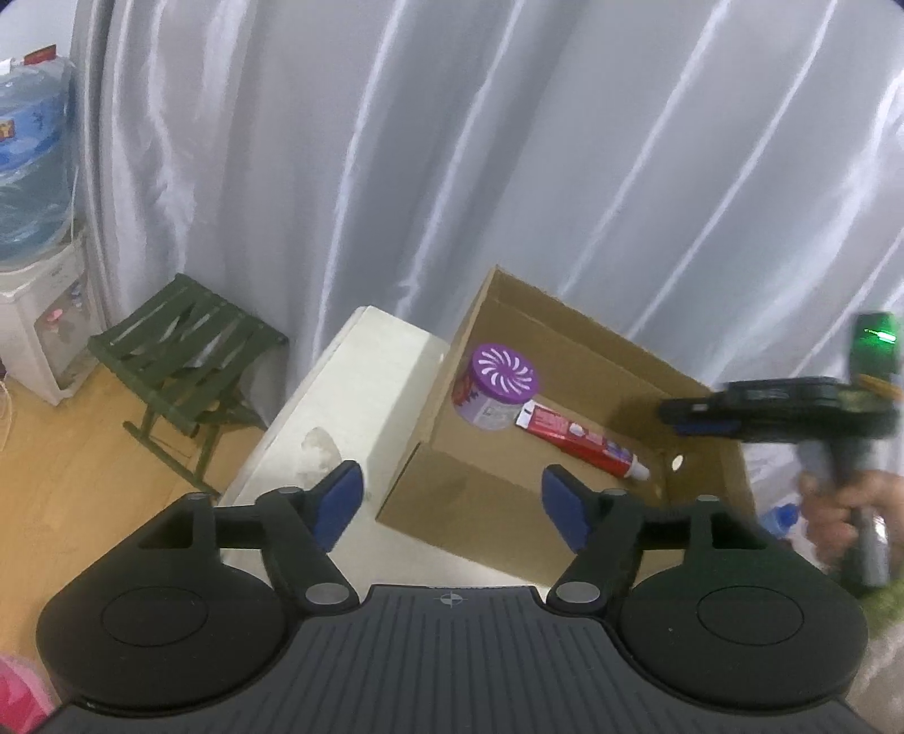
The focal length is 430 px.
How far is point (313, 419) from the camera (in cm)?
31.7
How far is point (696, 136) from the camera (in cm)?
36.4
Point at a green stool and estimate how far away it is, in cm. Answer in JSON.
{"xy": [183, 350], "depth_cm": 58.1}
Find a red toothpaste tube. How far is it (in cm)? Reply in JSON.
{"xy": [541, 422], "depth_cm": 38.8}
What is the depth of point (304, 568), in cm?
6.6
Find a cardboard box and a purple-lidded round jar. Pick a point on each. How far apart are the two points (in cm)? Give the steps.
Cardboard box: at (466, 490), depth ≈ 23.3 cm
Purple-lidded round jar: at (497, 380), depth ≈ 35.3 cm
Difference across the image ≈ 6.5 cm
Depth difference = 35.3 − 23.3 = 12.0 cm
Distance = √(difference across the image² + depth difference²) = √(6.5² + 12.0²) = 13.6 cm
